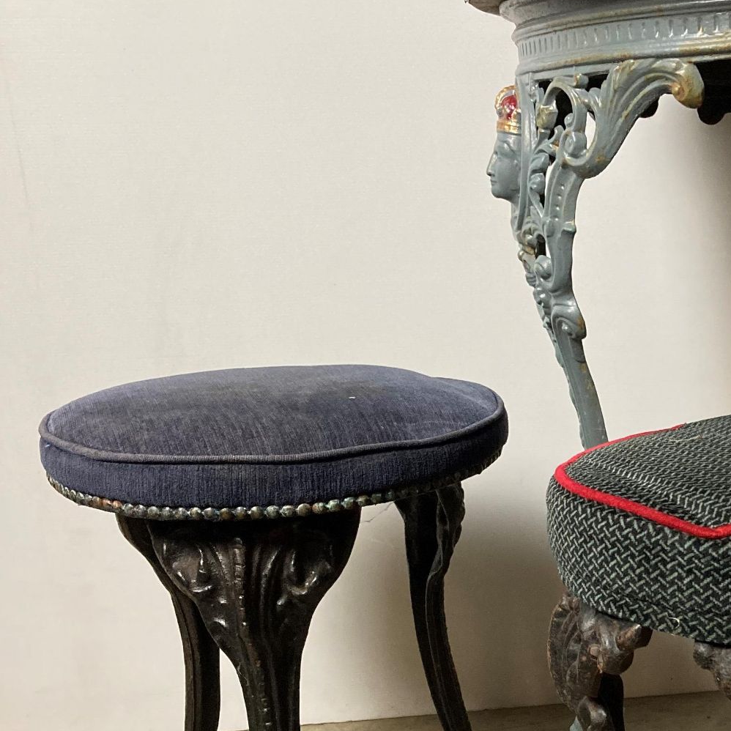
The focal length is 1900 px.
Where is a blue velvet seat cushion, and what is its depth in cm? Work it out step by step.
Position in the image: (272, 437)
Opposite edges: (44, 450), (504, 425)
Size in the image = √((504 - 44)² + (450 - 425)²) = 461 px
True size ≈ 32.8 cm
Depth = focal length × true size / size in the image = 1900 × 32.8 / 461 = 135.2 cm
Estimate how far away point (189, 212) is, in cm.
178.4
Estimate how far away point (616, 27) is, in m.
1.287
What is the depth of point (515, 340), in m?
1.876
